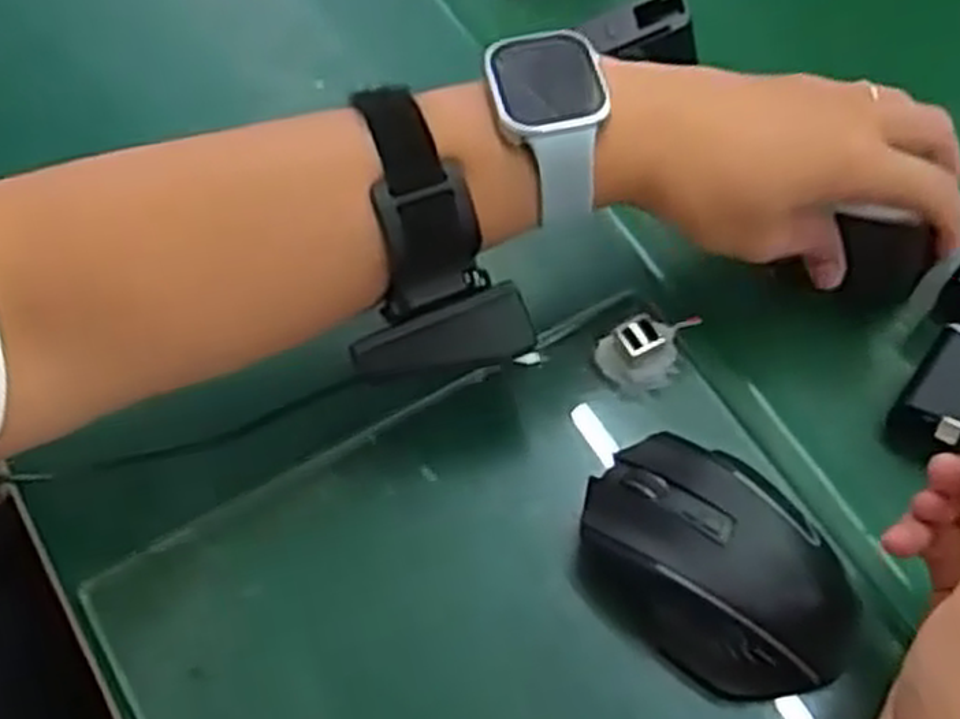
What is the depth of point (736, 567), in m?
0.380
